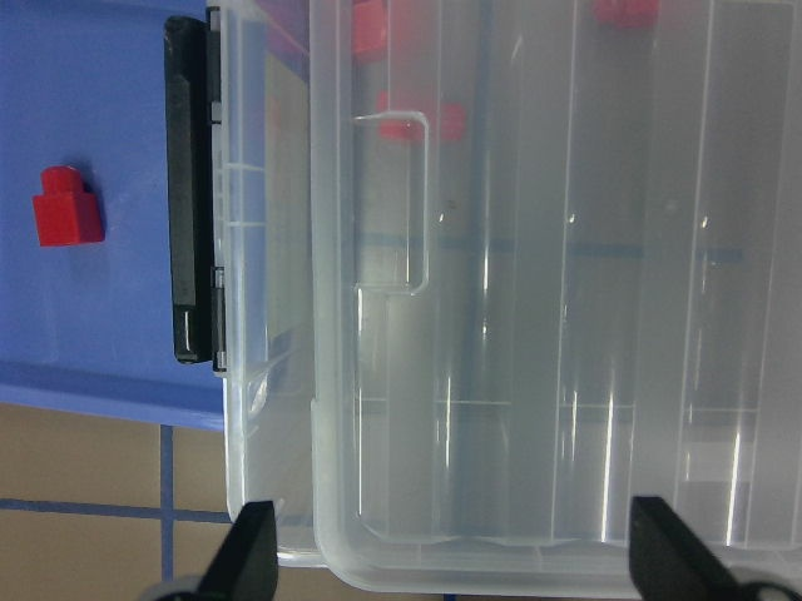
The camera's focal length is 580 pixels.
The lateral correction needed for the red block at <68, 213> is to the left.
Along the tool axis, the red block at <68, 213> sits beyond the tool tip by 0.266 metres.
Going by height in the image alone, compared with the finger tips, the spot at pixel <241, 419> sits higher.
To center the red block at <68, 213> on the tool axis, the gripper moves 0.256 metres left and 0.092 metres up.
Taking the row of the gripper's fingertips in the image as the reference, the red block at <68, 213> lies above it.
